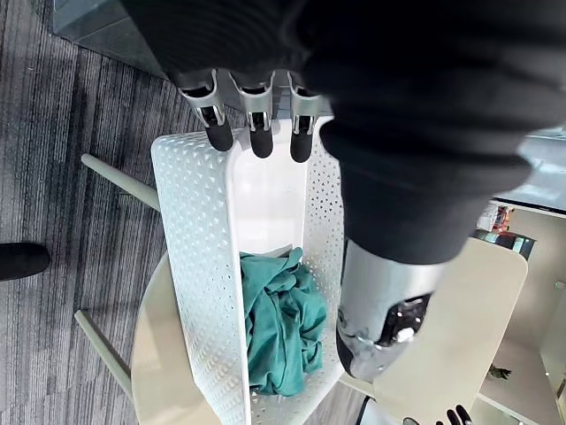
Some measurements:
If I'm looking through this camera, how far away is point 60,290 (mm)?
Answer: 565 millimeters.
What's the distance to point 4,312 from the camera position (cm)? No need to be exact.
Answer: 50 centimeters.
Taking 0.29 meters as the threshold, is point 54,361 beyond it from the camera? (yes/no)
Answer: Yes.
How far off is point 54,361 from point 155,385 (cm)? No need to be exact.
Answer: 48 centimeters.
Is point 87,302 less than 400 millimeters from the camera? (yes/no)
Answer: No.
